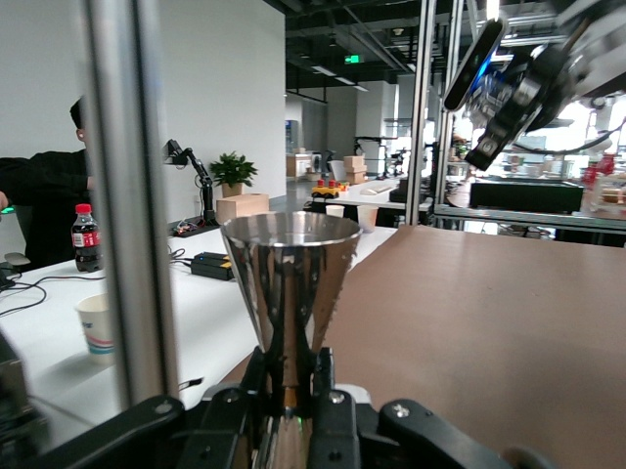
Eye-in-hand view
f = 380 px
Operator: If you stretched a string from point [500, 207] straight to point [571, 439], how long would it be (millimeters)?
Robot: About 1635 mm.
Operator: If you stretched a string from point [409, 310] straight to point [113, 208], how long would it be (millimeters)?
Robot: About 547 mm.
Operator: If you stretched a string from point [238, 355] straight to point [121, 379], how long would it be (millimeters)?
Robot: About 249 mm.
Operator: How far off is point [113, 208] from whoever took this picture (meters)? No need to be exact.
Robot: About 0.27 m.
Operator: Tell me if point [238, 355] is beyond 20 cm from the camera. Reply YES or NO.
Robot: YES.
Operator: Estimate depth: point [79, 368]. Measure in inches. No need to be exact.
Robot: About 20 in.
